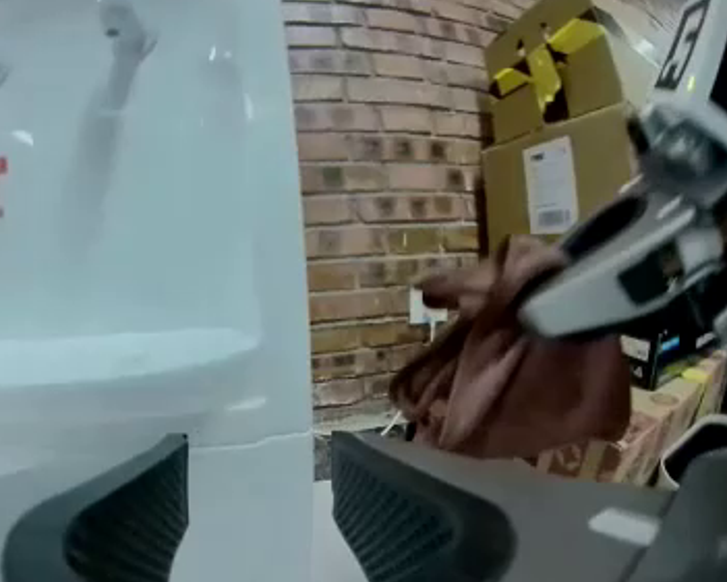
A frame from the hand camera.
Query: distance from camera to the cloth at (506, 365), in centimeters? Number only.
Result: 16.9
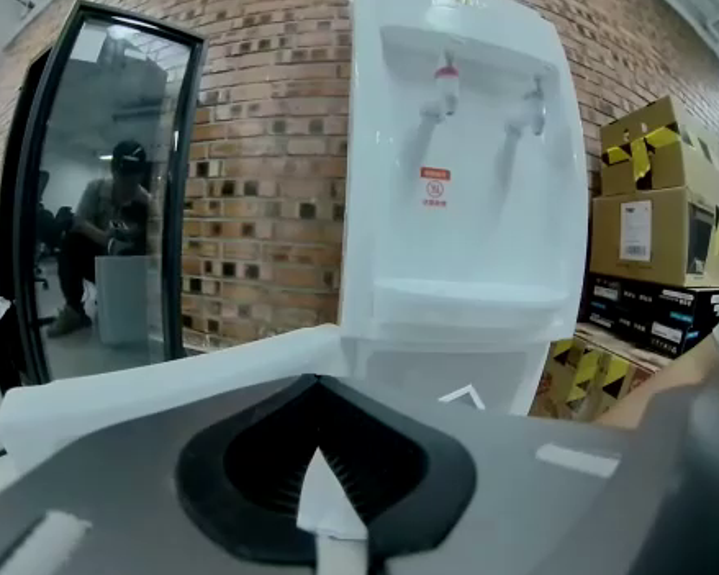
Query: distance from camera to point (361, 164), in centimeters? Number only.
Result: 22.1
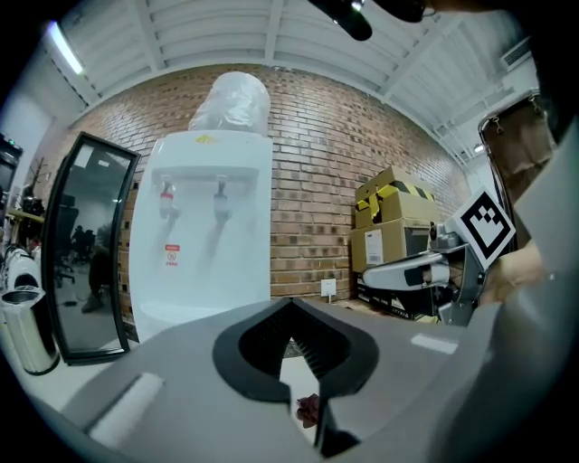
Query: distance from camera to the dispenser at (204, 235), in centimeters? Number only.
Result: 25.0
